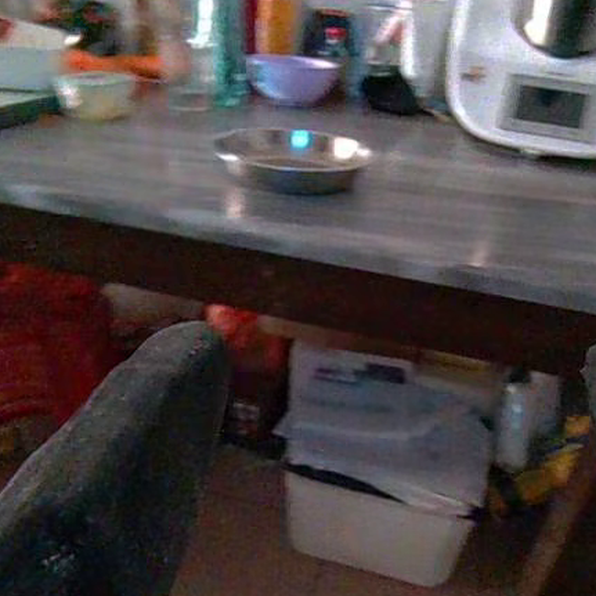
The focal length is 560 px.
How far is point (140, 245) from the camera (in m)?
0.454
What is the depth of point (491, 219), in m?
0.502
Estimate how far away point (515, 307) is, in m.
0.400
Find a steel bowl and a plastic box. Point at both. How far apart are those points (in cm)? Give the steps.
Steel bowl: at (267, 154), depth ~ 57.5 cm
Plastic box: at (362, 531), depth ~ 93.9 cm
Offset across the image ~ 53.9 cm
Depth offset = 93.9 - 57.5 = 36.4 cm
Total distance = sqrt(offset across the image**2 + depth offset**2) = sqrt(53.9**2 + 36.4**2) = 65.0 cm
